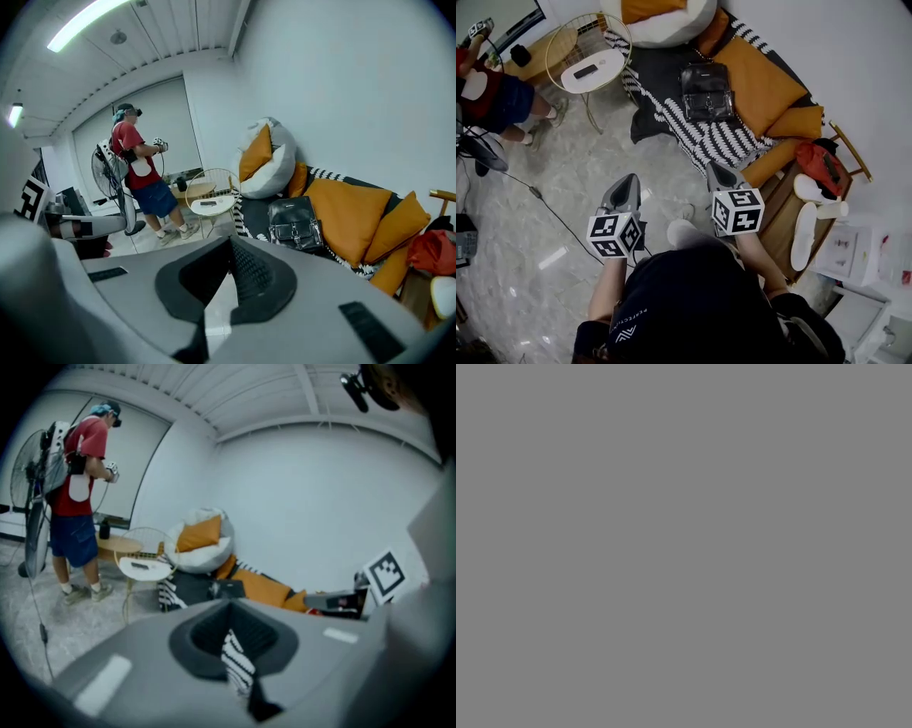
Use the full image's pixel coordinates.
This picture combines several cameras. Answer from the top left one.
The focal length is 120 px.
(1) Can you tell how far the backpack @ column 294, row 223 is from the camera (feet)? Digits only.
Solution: 1.7
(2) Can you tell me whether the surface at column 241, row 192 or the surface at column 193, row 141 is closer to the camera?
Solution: surface at column 241, row 192
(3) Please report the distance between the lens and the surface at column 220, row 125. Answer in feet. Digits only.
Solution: 6.7
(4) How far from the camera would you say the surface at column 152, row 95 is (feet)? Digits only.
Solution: 6.1
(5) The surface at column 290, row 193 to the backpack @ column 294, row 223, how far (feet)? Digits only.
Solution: 1.6
